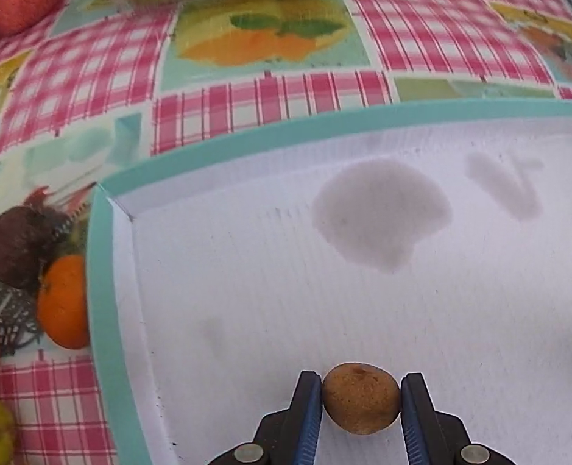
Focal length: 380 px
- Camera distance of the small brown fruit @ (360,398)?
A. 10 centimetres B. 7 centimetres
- A.
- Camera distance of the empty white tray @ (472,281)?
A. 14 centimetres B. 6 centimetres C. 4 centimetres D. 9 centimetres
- A.
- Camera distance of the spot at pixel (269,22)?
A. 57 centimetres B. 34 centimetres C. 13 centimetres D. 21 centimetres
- D.
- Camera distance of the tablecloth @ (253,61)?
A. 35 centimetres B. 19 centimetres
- B.
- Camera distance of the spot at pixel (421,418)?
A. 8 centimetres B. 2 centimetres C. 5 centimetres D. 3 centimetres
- A.
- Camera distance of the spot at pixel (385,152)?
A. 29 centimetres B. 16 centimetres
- B.
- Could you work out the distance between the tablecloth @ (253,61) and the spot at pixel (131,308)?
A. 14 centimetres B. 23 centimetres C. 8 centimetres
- A.
